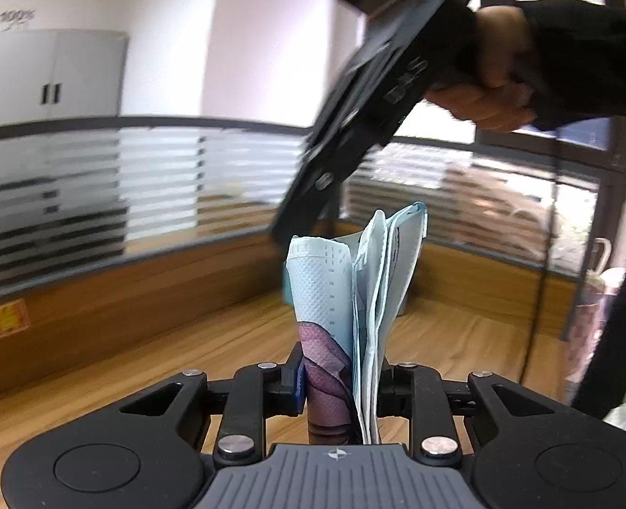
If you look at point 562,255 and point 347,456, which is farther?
point 562,255

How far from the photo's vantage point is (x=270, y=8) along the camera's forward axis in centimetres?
127.7

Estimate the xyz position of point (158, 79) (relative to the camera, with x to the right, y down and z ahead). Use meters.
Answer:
(-0.756, -0.842, 1.404)

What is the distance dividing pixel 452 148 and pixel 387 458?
72.8 centimetres

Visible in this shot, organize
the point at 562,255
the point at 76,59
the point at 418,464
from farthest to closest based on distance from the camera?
the point at 76,59 → the point at 562,255 → the point at 418,464

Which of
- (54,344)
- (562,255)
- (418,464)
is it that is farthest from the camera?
(562,255)

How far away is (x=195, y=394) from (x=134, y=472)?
34 mm

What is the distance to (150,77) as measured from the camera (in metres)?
1.448

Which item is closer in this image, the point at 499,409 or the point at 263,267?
the point at 499,409

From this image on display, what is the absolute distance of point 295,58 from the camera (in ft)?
4.830

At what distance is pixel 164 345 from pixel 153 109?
139.0 cm

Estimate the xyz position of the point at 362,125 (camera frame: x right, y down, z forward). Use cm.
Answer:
(2.1, -5.7, 14.6)

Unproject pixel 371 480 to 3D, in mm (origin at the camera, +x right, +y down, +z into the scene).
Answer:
(10, 40, 52)

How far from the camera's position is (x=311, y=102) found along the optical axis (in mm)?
1627

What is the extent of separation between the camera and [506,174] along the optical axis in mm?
618

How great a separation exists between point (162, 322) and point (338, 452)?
0.536 metres

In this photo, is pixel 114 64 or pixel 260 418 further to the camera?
pixel 114 64

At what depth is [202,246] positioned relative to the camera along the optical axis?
56.7 centimetres

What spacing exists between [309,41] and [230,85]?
1.730 feet

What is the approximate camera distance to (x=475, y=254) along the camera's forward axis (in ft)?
2.166

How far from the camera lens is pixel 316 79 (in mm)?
1610

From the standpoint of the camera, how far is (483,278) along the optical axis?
65.4 centimetres

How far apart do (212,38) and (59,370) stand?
50.32 inches
